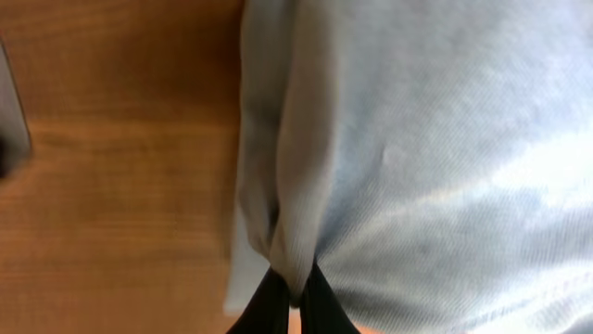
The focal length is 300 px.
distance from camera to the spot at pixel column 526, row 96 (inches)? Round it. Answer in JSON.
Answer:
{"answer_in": 5}
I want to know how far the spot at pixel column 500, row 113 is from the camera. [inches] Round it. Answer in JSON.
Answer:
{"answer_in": 5}
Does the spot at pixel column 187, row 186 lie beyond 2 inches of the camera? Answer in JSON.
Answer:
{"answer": true}
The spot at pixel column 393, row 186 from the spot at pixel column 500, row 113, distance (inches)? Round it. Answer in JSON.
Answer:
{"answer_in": 2}
